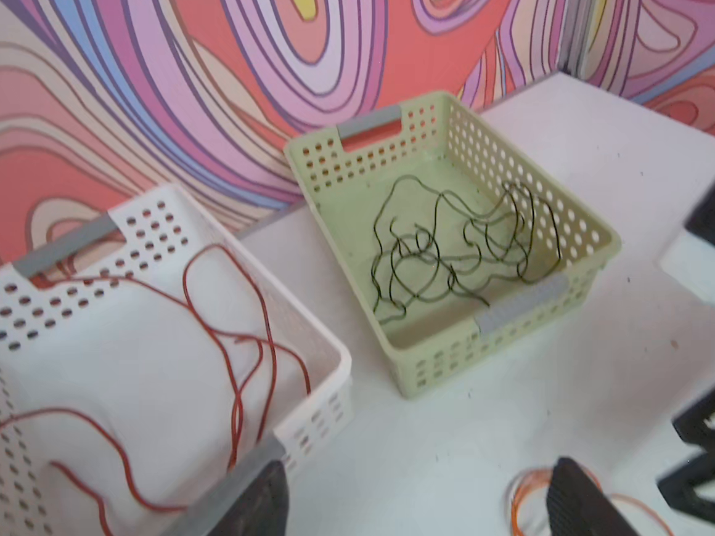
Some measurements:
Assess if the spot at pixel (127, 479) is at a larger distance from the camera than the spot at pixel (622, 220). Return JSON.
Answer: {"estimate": false}
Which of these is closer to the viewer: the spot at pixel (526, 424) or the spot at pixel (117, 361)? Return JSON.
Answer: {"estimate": "spot at pixel (526, 424)"}
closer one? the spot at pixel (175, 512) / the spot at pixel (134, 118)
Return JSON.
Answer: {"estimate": "spot at pixel (175, 512)"}
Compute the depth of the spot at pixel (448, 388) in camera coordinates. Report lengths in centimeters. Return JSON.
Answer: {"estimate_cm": 34.4}
